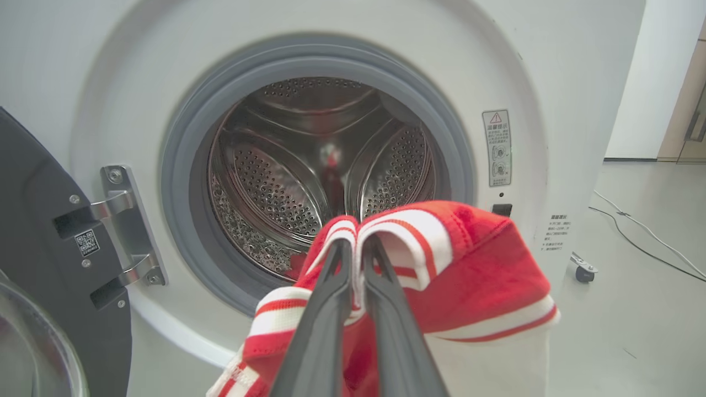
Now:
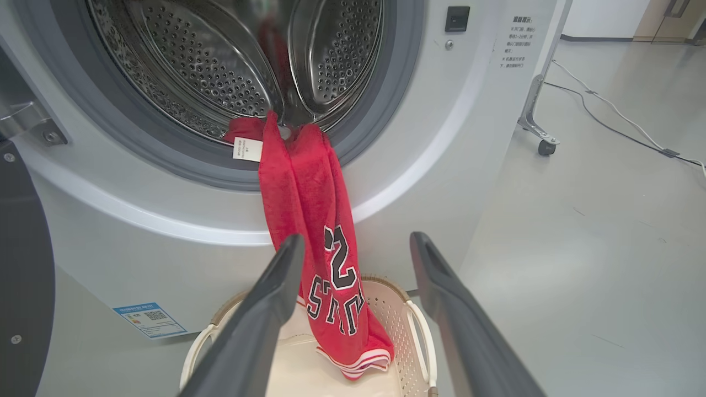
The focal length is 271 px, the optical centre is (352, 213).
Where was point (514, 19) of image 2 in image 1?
[552, 216]
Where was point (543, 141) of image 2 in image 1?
[579, 267]
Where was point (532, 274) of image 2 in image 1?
out of view
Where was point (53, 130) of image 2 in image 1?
[157, 274]
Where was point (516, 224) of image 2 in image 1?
[563, 365]
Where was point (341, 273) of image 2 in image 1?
out of view
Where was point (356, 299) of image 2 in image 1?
out of view
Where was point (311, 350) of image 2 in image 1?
out of view
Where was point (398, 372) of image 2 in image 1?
out of view
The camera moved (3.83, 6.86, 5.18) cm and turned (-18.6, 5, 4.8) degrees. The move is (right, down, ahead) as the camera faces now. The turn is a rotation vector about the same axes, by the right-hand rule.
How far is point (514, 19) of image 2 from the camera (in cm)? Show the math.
In image 1: (552, 216)
Lens distortion: too large to triangulate
Depth by eye ≈ 23.3 cm
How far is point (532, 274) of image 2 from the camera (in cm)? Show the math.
In image 1: out of view, so can't triangulate
Depth by eye ≈ 57.9 cm
